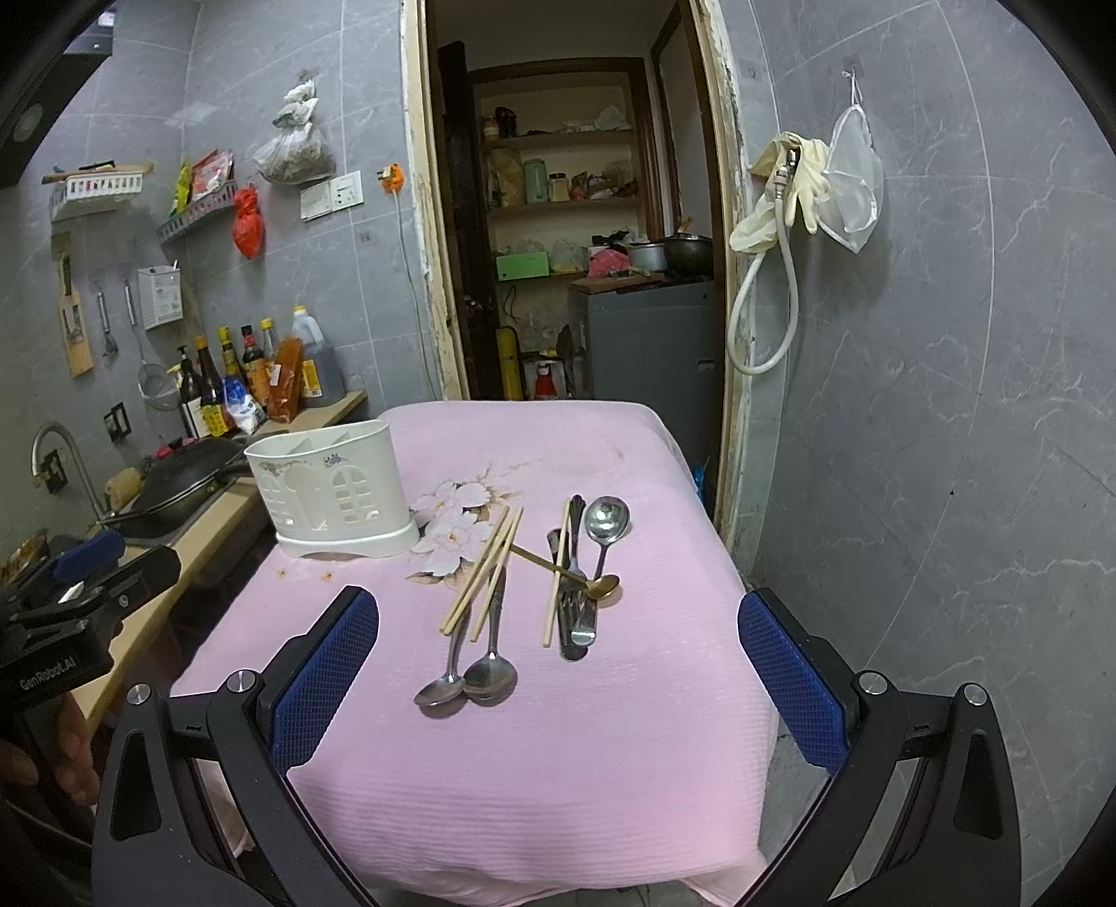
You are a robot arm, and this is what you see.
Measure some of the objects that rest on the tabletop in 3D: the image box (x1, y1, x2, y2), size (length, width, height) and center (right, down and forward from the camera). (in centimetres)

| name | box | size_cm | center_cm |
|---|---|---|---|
| metal spoon | [414, 606, 471, 708] | [8.1, 3.0, 1.8] | [-7.5, 15.2, 27.8] |
| metal spoon | [464, 567, 518, 702] | [11.2, 3.7, 1.5] | [-5.2, 14.0, 30.0] |

